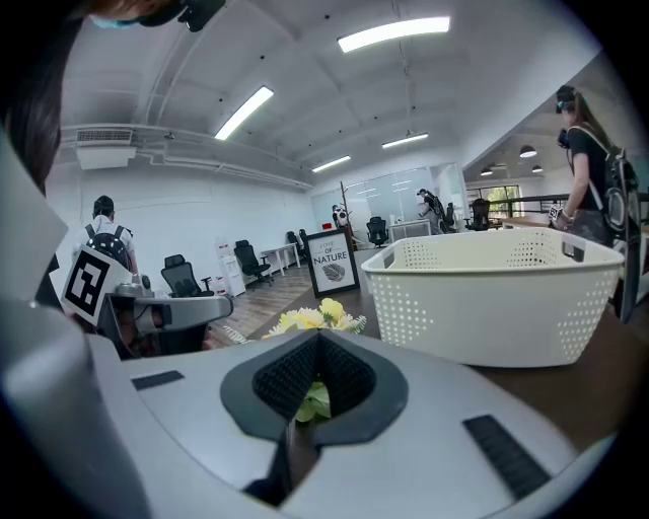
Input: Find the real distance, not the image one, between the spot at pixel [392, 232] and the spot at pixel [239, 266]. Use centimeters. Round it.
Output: roughly 409 cm
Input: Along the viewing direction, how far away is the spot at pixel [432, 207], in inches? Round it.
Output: Approximately 131 in.
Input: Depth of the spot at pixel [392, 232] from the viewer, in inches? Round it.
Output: The camera is 158 in from the spot at pixel [392, 232].
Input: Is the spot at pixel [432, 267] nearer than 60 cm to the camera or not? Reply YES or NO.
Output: YES.
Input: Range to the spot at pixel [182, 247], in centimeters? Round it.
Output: The camera is 239 cm from the spot at pixel [182, 247].
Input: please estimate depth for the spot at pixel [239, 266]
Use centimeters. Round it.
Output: It's roughly 342 cm from the lens.
